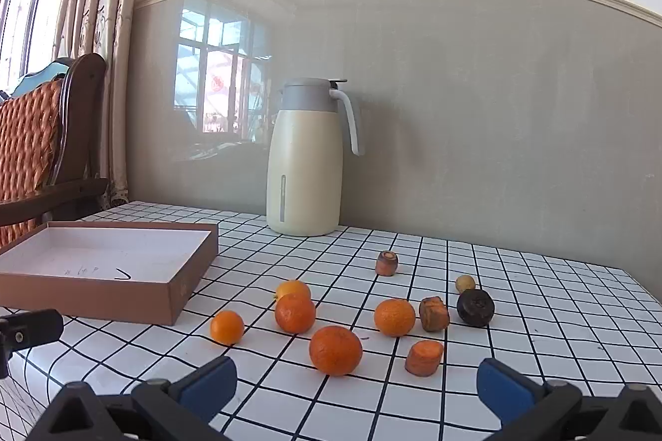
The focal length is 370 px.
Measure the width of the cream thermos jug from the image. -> about 12.6cm
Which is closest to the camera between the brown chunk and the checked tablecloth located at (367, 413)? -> the checked tablecloth
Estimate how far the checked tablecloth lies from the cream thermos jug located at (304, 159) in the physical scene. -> about 44.5cm
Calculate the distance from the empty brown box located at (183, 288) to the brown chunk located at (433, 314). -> about 25.9cm
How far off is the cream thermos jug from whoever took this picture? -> about 58.2cm
